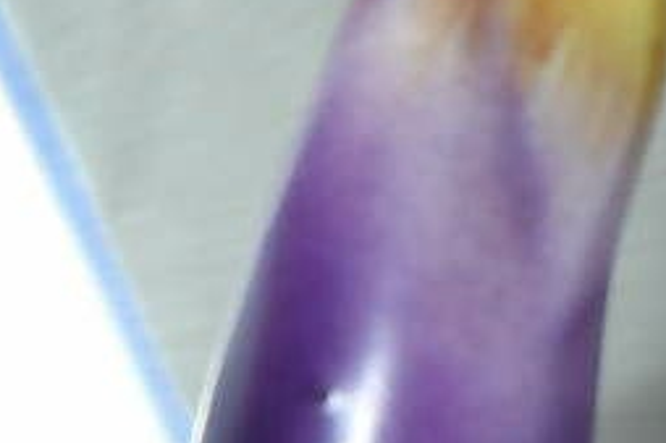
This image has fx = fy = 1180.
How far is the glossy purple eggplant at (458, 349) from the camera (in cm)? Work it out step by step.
Actual size: about 3.0 cm
Edge pixels: (239, 317), (599, 370)
Size in the image = sqrt((599 - 239)^2 + (370 - 317)^2) = 364 px
Depth = focal length * actual size / size in the image = 1180 * 3.0 / 364 = 9.7 cm
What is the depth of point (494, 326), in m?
0.09
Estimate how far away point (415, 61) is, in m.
0.10
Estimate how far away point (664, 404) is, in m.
0.30
